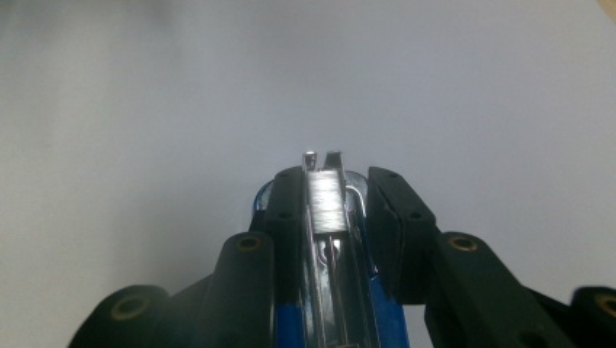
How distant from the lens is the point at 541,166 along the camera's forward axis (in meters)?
0.167

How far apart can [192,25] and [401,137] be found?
154 mm

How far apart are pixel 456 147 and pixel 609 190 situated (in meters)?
0.079

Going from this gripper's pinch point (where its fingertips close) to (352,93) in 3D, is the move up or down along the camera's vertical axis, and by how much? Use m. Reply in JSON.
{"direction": "up", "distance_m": 0.054}

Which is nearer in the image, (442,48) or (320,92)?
(320,92)

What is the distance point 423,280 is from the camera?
0.072m

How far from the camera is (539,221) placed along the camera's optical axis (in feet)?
0.501

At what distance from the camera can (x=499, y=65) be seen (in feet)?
0.662

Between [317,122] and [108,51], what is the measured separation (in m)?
0.138

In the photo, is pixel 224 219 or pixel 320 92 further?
pixel 320 92

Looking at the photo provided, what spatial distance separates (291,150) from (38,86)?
150mm

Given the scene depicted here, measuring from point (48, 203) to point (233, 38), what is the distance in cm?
13.7

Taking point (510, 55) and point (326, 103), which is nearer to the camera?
point (326, 103)

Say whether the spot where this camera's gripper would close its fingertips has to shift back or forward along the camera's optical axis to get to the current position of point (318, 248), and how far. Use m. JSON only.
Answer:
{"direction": "back", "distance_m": 0.022}

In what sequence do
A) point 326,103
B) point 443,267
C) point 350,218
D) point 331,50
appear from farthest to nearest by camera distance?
1. point 331,50
2. point 326,103
3. point 350,218
4. point 443,267

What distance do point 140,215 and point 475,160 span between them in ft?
0.560

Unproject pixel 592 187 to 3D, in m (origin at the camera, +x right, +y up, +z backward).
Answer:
(0.147, -0.007, -0.162)

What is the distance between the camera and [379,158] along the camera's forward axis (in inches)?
6.52

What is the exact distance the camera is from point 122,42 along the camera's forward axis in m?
0.198

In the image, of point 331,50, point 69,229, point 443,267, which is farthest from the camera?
point 331,50

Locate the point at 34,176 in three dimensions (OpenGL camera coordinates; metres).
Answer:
(-0.133, -0.001, -0.153)

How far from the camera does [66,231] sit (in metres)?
0.141

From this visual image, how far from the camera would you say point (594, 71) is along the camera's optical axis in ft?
0.664

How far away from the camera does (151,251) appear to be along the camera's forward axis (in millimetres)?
138

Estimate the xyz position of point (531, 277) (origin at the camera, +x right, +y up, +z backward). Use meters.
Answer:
(0.100, -0.047, -0.140)

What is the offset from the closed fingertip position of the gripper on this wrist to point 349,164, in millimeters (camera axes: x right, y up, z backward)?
(13, 11, -51)

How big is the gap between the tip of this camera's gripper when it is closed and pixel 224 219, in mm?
60
